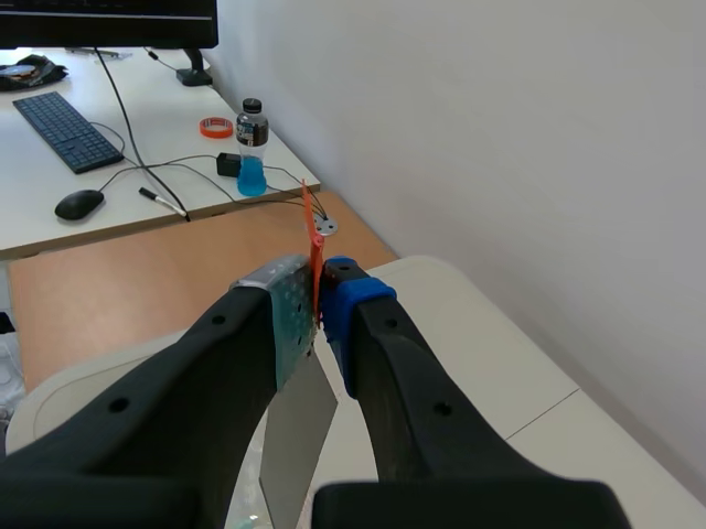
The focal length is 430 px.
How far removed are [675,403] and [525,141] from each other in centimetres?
41.0

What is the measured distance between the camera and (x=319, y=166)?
116.5cm

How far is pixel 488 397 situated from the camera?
483 millimetres

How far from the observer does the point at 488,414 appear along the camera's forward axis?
467 millimetres

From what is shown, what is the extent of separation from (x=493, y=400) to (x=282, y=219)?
678 millimetres

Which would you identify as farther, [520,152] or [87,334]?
[87,334]

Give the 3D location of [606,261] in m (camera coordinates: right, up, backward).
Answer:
(0.337, 0.001, -0.583)

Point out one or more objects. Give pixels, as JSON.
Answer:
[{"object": "orange handle", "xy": [317, 258]}]

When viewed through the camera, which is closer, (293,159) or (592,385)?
(592,385)

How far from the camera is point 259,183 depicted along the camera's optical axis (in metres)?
1.050

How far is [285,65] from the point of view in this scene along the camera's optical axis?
3.792 ft

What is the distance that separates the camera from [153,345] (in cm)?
46.0

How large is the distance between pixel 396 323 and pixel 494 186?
660 mm

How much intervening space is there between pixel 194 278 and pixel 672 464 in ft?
2.718

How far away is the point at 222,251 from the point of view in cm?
90.5

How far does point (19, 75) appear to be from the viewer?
4.087 ft

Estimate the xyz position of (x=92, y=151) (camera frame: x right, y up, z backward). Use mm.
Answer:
(-656, 273, -1050)

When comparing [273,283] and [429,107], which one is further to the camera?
[429,107]
